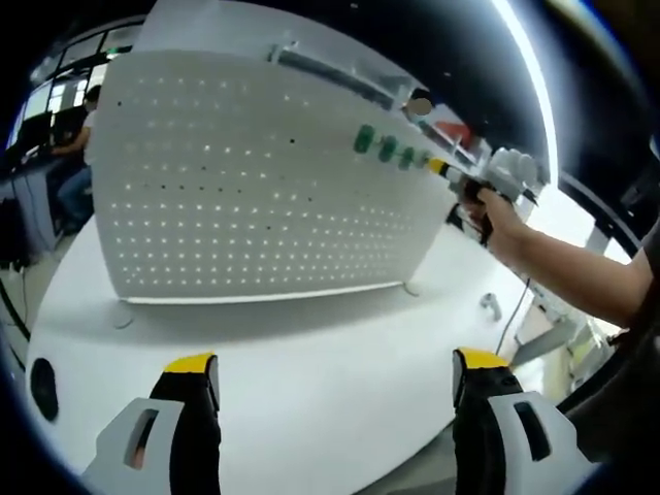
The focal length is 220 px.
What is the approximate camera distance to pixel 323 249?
1.268 ft

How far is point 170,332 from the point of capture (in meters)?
0.254

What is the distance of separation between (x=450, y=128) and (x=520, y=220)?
13.816 ft

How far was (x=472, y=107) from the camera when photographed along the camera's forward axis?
2.608m

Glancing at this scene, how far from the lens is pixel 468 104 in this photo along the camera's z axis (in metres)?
2.586

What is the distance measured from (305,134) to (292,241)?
167 millimetres

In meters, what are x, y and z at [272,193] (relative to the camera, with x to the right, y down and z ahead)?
(-0.081, -0.079, 0.281)

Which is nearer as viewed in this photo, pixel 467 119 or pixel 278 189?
pixel 278 189

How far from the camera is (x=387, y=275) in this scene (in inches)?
21.44

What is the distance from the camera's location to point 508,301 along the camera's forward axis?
822 mm

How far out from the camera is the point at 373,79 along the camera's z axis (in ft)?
7.513

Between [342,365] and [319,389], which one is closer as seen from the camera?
[319,389]

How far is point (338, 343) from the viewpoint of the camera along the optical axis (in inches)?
14.44

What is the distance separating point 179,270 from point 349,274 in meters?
0.331

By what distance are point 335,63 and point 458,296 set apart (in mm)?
2374

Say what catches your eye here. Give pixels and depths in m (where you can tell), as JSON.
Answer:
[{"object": "white table", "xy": [309, 351], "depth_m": 0.334}, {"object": "person", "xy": [77, 188]}, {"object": "white perforated mounting plate", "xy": [248, 196], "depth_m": 0.267}]

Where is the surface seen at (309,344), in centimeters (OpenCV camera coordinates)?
(-3.8, 15.6, 34.5)

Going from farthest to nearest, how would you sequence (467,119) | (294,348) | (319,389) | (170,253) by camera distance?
(467,119) > (294,348) > (319,389) > (170,253)
